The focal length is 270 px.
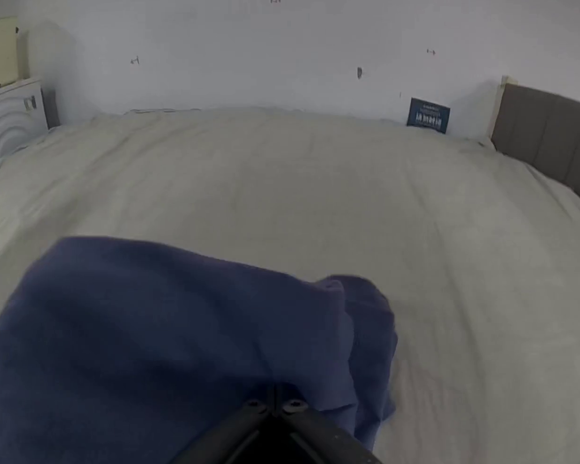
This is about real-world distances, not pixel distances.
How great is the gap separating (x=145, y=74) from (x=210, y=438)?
1375 mm

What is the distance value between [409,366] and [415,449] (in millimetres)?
51

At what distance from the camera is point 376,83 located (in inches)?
36.87

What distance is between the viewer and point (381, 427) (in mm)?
111

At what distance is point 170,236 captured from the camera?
0.225 m

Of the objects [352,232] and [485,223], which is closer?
[352,232]

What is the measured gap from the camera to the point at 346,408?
10.7 centimetres

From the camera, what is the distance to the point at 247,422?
0.069m

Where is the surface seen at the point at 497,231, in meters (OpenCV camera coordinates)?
(0.261, -0.011, 0.273)

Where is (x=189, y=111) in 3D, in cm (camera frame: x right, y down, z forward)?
(-36.6, -46.0, 89.4)

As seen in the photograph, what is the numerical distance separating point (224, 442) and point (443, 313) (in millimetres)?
174

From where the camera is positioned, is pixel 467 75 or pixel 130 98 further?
pixel 130 98

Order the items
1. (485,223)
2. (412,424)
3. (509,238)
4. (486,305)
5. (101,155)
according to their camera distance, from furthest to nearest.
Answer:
1. (101,155)
2. (485,223)
3. (509,238)
4. (486,305)
5. (412,424)

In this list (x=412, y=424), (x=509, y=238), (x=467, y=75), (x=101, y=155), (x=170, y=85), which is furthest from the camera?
(x=170, y=85)

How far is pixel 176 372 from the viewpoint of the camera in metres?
0.113

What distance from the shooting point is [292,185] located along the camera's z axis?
31.5 centimetres

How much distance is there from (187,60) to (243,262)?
1144mm

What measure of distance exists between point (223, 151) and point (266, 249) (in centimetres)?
25.9

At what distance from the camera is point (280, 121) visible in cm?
66.0

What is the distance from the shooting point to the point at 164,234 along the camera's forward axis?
226 mm

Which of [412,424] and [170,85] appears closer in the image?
[412,424]

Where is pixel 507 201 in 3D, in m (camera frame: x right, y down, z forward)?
(0.363, -0.064, 0.351)

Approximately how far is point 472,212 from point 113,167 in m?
0.527
